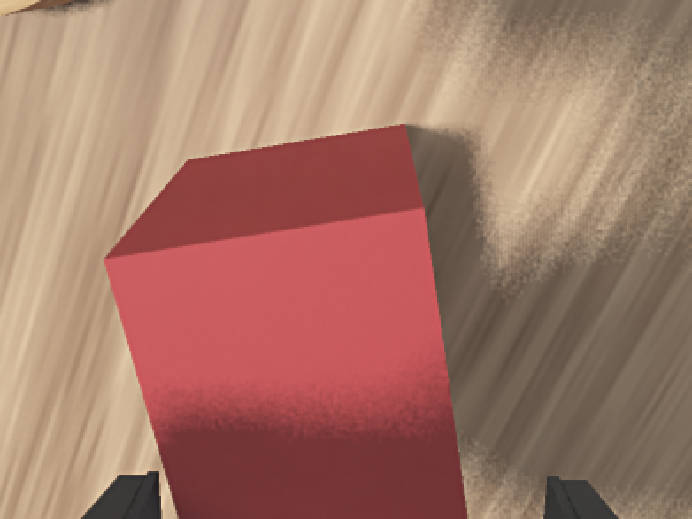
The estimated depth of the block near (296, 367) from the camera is 13.0 centimeters.
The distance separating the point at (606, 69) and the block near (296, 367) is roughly 9.2 centimeters.
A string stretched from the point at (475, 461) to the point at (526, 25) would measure 9.7 centimeters.
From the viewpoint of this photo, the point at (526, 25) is 17.7 centimeters away.
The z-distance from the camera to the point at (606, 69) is 17.9 centimeters.
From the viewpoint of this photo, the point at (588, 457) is 20.7 centimeters away.
